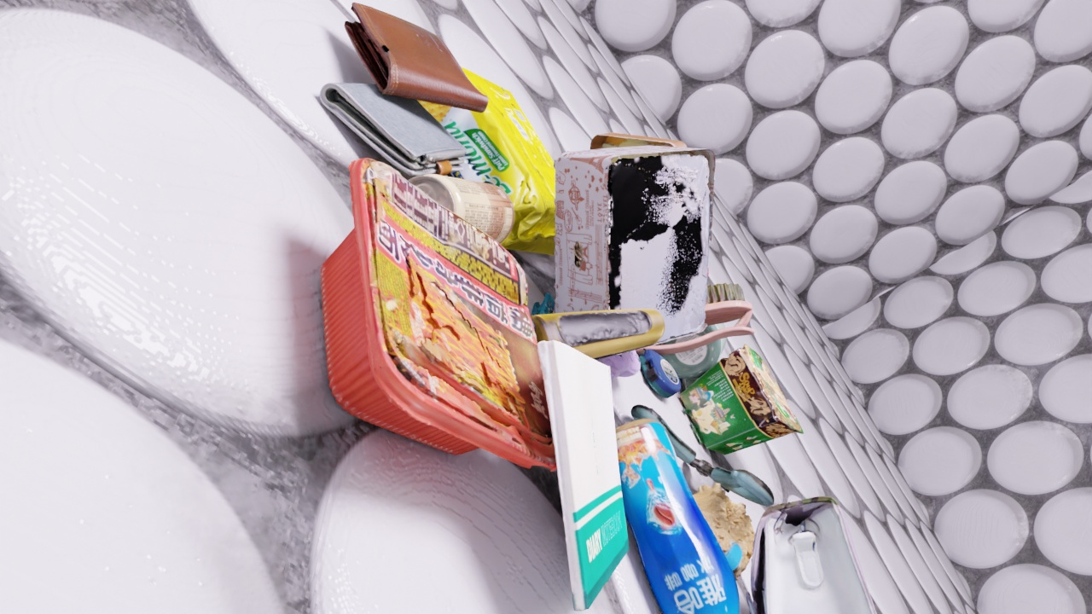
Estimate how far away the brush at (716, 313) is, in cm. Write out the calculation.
Opposite edges: (646, 349), (750, 321)
Physical span across the line of sight ≈ 13.0 cm
Span in the image = √((750 − 646)² + (349 − 321)²) = 108 px
Focal length ≈ 780 px
Depth = focal length × physical span ÷ span in the image = 780 × 13.0 ÷ 108 = 93.9 cm
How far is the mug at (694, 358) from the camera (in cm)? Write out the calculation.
Opposite edges: (675, 371), (723, 340)
Physical span across the line of sight ≈ 7.5 cm
Span in the image = √((723 − 675)² + (371 − 340)²) = 57 px
Depth = focal length × physical span ÷ span in the image = 780 × 7.5 ÷ 57 = 102.6 cm
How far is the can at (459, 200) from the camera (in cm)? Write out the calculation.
Opposite edges: (414, 176), (508, 236)
Physical span across the line of sight ≈ 9.2 cm
Span in the image = √((508 − 414)² + (236 − 176)²) = 112 px
Depth = focal length × physical span ÷ span in the image = 780 × 9.2 ÷ 112 = 64.1 cm
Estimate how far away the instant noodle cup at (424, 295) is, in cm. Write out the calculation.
Opposite edges: (353, 162), (552, 470)
Physical span across the line of sight ≈ 22.6 cm
Span in the image = √((552 − 353)² + (470 − 162)²) = 367 px
Depth = focal length × physical span ÷ span in the image = 780 × 22.6 ÷ 367 = 48.0 cm
